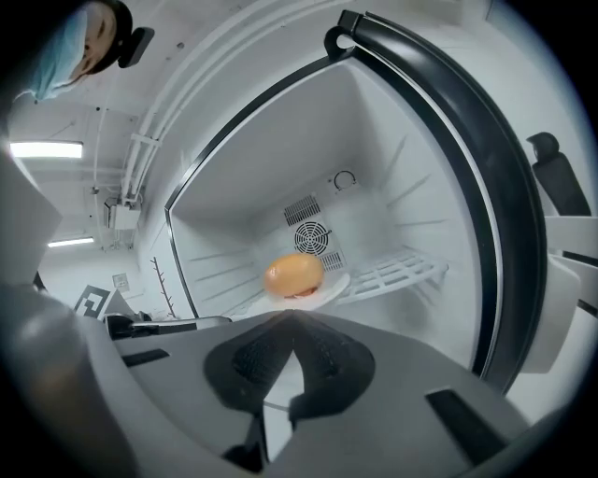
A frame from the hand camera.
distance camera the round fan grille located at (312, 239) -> Roughly 324 millimetres
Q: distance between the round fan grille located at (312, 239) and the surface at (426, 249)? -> Roughly 223 millimetres
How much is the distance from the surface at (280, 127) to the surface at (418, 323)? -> Roughly 414 millimetres
